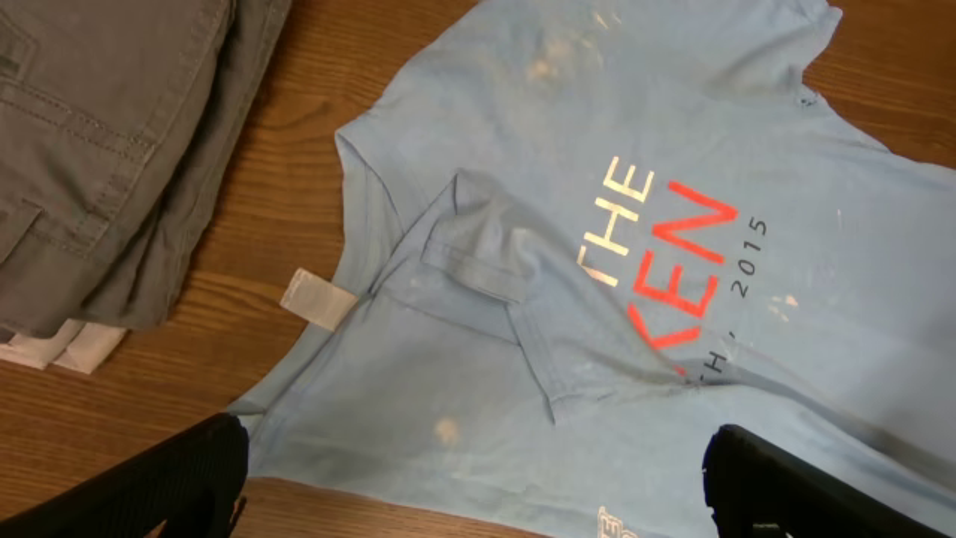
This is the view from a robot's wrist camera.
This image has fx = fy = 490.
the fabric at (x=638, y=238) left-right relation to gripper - Right.
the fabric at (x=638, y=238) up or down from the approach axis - Down.
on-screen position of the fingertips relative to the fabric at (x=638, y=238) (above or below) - Below.
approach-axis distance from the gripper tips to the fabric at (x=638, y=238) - 24 centimeters.
